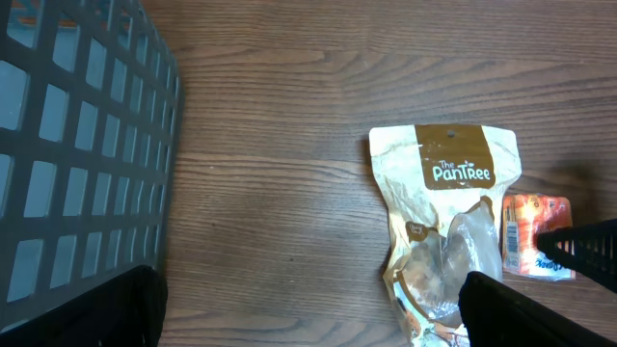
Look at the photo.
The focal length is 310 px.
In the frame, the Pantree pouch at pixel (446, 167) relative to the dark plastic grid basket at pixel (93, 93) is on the right.
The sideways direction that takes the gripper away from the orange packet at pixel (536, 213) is left.
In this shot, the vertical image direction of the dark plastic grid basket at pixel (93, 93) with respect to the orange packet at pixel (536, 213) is up.
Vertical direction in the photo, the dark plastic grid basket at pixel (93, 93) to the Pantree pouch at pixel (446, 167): down.
